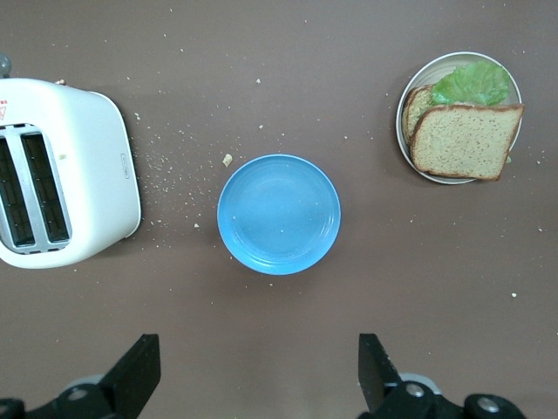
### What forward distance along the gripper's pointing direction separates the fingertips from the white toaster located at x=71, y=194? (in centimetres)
23.1 centimetres

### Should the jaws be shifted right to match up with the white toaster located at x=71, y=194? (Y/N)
N

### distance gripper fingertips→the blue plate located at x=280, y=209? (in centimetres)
40.1 centimetres

